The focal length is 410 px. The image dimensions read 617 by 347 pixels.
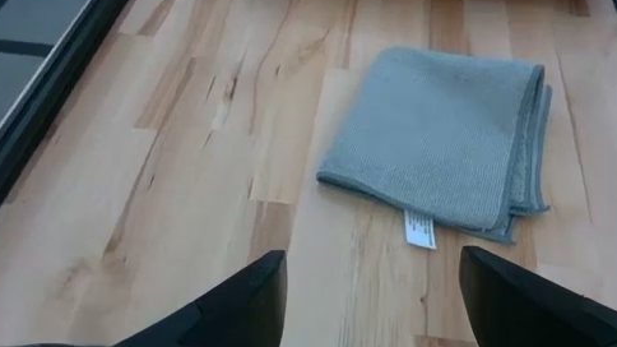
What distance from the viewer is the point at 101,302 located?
0.926 ft

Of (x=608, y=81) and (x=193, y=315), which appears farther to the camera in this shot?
(x=608, y=81)

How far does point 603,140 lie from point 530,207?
108 millimetres

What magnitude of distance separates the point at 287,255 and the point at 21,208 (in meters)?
0.211

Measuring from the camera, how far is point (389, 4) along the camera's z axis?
0.443 meters

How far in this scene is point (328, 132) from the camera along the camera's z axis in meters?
0.352

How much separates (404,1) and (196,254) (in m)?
0.337

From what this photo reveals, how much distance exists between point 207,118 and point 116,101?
88mm

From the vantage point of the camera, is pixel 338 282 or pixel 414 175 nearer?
pixel 338 282

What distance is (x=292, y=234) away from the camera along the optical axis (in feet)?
0.991

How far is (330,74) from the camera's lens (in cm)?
39.0

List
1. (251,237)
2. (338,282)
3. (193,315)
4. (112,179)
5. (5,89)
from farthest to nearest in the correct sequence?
1. (5,89)
2. (112,179)
3. (251,237)
4. (338,282)
5. (193,315)

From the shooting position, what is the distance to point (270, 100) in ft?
1.234

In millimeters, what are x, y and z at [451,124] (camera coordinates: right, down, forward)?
(116, -40, 329)

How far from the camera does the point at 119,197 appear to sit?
32.9 cm

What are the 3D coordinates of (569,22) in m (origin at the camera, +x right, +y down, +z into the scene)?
(0.269, -0.156, 0.416)

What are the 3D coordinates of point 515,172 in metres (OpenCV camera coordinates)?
(0.158, -0.001, 0.306)

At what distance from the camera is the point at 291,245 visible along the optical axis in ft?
0.975

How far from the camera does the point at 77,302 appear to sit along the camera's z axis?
0.929ft

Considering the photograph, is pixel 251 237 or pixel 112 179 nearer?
pixel 251 237

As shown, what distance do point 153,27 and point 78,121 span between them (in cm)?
13.1

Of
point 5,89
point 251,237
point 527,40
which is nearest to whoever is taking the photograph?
point 251,237

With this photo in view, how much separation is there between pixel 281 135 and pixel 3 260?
0.731ft
